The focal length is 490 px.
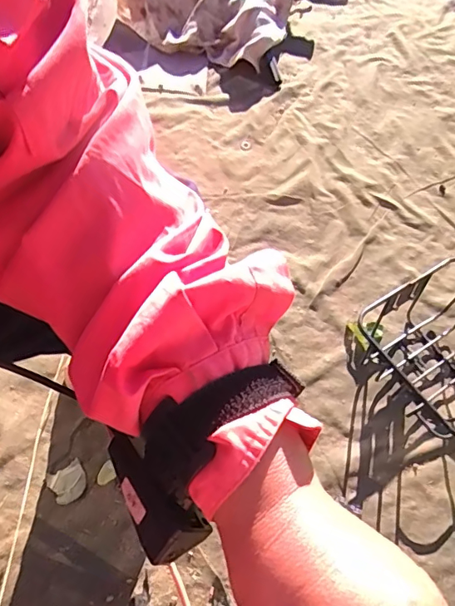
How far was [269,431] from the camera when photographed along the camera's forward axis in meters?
0.211

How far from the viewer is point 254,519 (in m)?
0.201

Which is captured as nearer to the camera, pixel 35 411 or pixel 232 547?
pixel 232 547

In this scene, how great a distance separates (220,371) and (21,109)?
134 mm

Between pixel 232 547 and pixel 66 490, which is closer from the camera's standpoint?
pixel 232 547

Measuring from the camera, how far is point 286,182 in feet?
3.370

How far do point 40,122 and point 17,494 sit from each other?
0.609 meters

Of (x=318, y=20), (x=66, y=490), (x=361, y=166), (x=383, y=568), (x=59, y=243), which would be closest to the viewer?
(x=383, y=568)

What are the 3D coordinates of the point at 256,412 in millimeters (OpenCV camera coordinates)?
(13, 49, 213)

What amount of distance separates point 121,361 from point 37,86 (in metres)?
0.115

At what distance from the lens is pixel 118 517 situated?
660 millimetres

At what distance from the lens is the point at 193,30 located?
4.099 feet

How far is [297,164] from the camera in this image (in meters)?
1.053

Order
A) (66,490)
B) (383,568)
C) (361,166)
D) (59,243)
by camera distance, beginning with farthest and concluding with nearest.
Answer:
1. (361,166)
2. (66,490)
3. (59,243)
4. (383,568)

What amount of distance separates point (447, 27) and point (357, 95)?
11.35 inches

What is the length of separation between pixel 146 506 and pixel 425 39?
4.380ft

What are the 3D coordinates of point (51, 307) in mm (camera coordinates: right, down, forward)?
(-87, 3, 243)

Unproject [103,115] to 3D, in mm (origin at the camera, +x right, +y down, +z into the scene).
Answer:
(-58, -87, 238)

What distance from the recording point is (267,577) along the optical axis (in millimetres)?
192

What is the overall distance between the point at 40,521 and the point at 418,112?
3.642ft

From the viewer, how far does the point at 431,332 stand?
860mm

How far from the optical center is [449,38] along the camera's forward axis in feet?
3.948

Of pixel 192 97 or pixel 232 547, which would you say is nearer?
pixel 232 547
